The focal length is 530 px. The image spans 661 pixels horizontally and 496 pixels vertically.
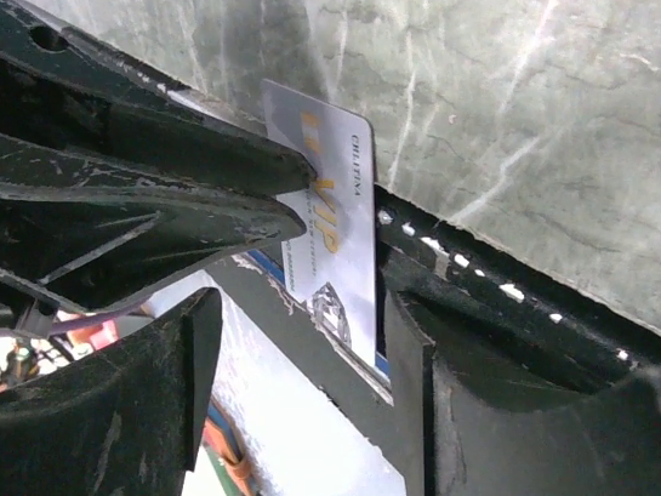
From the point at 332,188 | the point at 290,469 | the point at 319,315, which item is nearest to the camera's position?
the point at 332,188

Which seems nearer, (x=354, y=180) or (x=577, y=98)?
(x=577, y=98)

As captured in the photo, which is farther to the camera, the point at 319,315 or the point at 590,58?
the point at 319,315

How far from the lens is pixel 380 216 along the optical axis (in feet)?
0.47

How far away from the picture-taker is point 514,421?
5.5 centimetres

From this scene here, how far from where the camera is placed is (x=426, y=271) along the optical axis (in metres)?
0.14

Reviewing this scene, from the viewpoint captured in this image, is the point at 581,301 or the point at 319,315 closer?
the point at 581,301

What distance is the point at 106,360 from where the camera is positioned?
3.67 inches

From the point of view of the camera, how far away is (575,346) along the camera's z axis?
104 millimetres

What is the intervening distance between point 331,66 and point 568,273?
74mm

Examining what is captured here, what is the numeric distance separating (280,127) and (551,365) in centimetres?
10.4

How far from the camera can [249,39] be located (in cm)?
16.0

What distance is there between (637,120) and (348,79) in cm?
6.9

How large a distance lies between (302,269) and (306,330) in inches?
1.39

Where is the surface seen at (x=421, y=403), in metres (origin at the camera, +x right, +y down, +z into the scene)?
(0.018, 0.031, 0.105)

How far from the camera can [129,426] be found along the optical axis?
0.08 m

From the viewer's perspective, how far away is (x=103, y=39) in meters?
0.30

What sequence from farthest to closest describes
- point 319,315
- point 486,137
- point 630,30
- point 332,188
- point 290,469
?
point 290,469 → point 319,315 → point 332,188 → point 486,137 → point 630,30

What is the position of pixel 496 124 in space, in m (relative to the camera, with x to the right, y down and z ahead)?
(0.030, -0.023, 0.097)

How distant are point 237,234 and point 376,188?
0.04m

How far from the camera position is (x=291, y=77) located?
148mm

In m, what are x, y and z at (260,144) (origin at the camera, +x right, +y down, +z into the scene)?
(-0.020, -0.029, 0.149)

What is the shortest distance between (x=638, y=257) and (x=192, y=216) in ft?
0.35
